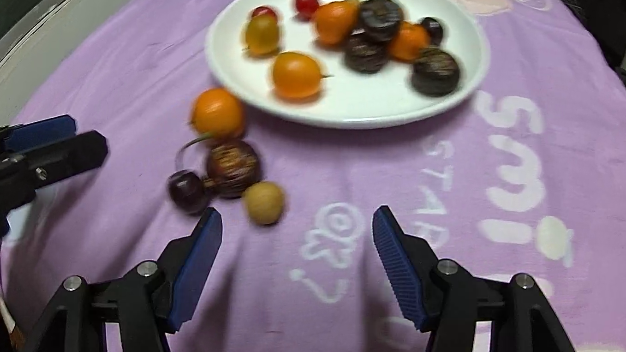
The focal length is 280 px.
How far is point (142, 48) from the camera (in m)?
0.31
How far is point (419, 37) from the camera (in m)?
0.21
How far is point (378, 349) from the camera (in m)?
0.11
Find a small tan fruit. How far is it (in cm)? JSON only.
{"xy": [264, 203], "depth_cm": 15.2}
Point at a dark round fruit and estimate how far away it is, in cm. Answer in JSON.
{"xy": [233, 168], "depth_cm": 16.9}
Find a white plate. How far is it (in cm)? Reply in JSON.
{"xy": [478, 69], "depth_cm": 18.2}
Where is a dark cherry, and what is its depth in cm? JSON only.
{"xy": [188, 192], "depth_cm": 15.8}
